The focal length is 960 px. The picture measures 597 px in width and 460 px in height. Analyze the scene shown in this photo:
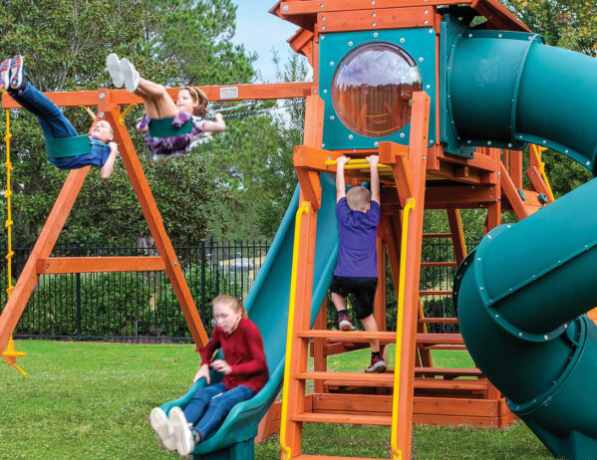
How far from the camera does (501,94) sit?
769 centimetres

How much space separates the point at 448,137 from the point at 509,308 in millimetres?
2009

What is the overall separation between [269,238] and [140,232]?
3623 millimetres

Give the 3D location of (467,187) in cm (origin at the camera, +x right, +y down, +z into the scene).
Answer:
(172, -43, 965)

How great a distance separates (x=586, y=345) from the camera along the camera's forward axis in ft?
23.5

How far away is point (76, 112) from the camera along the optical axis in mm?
22063

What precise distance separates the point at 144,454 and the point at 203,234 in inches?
599

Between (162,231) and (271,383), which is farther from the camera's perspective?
(162,231)

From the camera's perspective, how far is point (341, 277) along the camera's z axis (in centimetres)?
787

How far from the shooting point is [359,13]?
812 cm

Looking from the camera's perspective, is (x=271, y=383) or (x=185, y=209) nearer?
(x=271, y=383)

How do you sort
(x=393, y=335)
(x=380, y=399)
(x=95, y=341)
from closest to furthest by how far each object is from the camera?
(x=393, y=335), (x=380, y=399), (x=95, y=341)

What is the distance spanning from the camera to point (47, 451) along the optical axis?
7900 millimetres

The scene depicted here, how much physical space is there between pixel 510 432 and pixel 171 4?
27320 mm

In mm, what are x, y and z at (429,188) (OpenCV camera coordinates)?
(1349, -428, 9846)

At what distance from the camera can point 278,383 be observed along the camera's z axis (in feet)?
24.3

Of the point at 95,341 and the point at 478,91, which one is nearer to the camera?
the point at 478,91

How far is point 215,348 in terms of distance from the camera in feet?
24.9

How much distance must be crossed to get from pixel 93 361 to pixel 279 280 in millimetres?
7752

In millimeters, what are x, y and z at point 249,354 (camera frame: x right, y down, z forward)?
(-372, 952, 7338)

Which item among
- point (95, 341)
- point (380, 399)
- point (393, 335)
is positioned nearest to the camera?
point (393, 335)

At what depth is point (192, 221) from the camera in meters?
22.5

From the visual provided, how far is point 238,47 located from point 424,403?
27646mm
